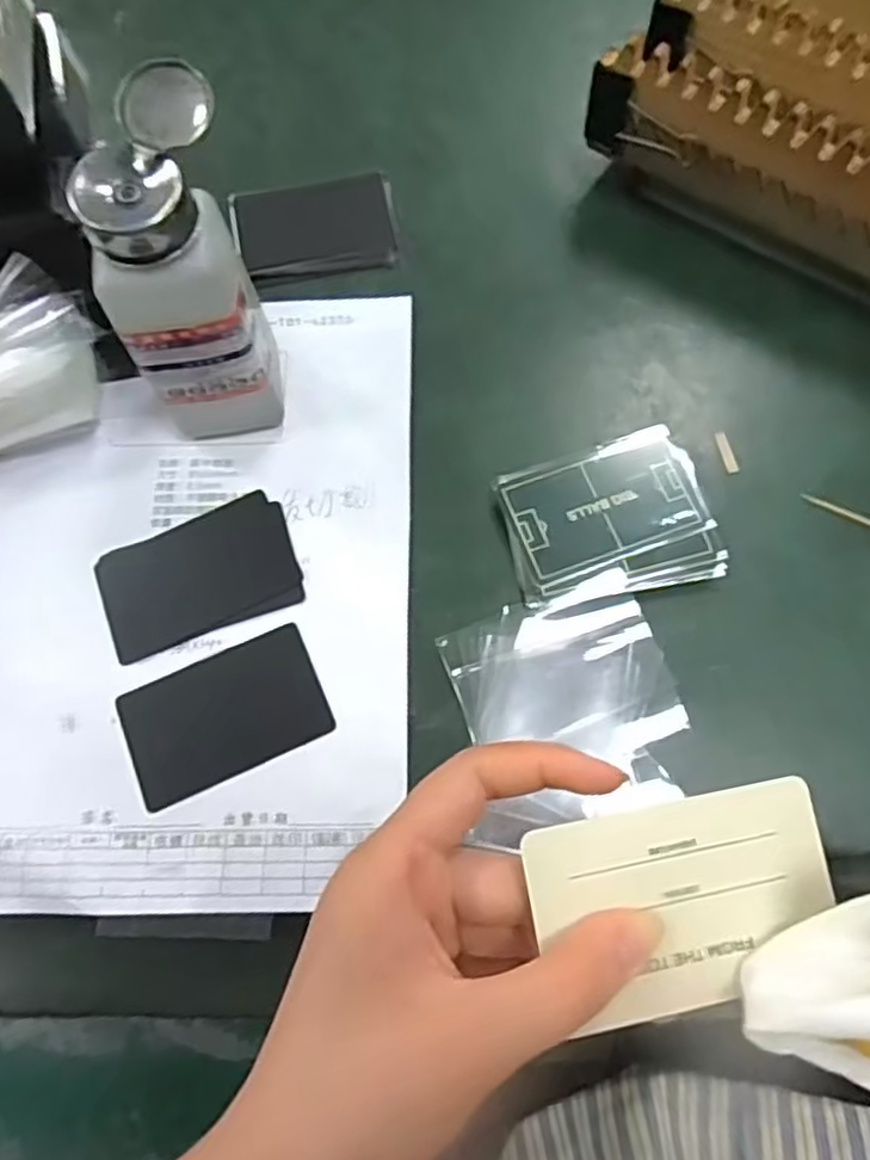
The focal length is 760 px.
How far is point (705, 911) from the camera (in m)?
0.208
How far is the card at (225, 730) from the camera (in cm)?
33.1
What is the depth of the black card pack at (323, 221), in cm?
42.5
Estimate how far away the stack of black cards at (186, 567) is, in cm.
35.5
